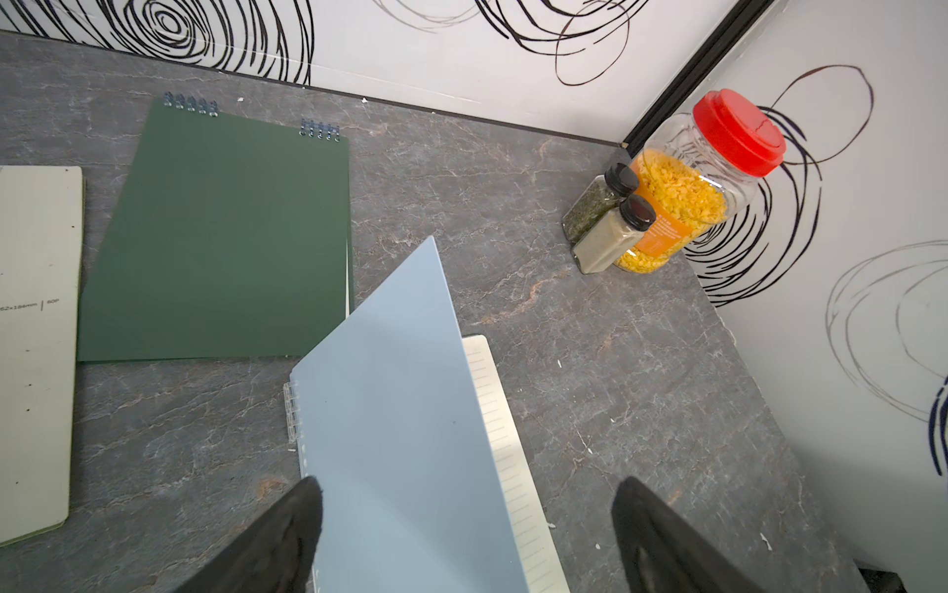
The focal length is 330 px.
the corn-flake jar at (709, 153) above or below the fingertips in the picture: Above.
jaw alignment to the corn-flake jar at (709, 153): 26 cm to the right and 6 cm up.
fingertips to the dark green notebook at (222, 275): 30 cm.
